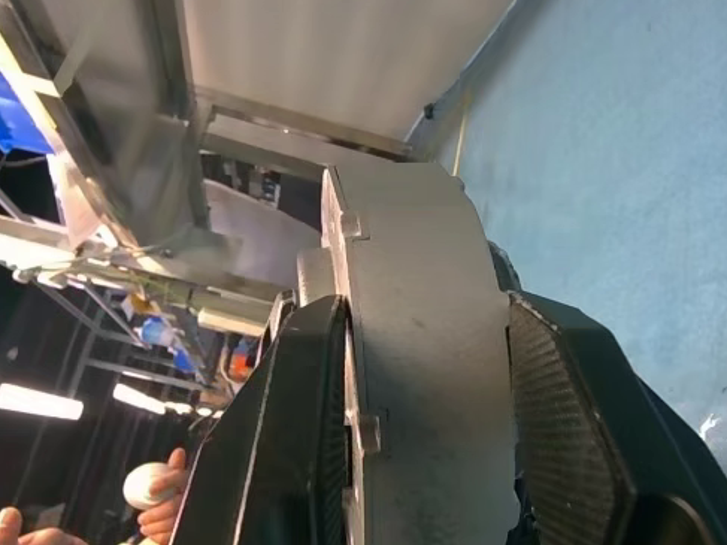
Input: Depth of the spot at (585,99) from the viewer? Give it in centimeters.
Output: 41.2 cm.
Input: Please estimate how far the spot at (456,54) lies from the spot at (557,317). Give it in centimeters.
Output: 80.0 cm.
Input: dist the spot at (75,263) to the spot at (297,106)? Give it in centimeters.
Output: 42.1 cm.
